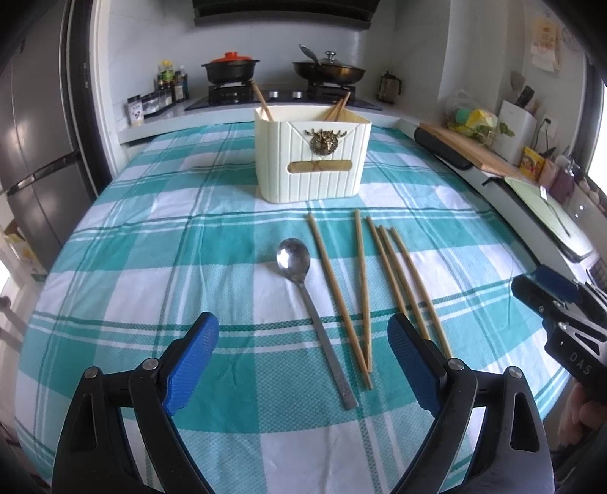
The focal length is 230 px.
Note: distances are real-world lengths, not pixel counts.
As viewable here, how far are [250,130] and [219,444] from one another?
2.288 ft

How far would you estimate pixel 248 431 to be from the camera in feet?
0.438

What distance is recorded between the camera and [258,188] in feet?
1.209

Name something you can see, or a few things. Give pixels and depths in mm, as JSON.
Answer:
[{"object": "cream utensil holder", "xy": [312, 160], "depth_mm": 302}, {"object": "metal spoon", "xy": [299, 280], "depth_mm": 239}, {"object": "teal checked table", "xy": [151, 266], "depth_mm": 240}]

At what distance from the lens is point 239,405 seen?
148mm

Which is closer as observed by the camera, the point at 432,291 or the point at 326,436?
the point at 326,436

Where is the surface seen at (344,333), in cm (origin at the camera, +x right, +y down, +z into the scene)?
(3.9, 7.4, 20.1)

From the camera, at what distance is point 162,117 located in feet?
2.065

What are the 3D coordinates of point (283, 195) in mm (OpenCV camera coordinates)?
(-27, -80, 330)

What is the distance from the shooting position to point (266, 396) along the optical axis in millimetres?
157

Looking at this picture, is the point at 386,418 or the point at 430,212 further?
the point at 430,212

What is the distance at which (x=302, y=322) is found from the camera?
20.7 cm

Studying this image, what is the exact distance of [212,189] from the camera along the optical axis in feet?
1.186

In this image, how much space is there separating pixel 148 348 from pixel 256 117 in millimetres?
329

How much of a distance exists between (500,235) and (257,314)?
45.4cm

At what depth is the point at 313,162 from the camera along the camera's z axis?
305 mm

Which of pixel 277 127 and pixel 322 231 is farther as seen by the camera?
pixel 322 231

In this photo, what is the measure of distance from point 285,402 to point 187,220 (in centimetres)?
26.4
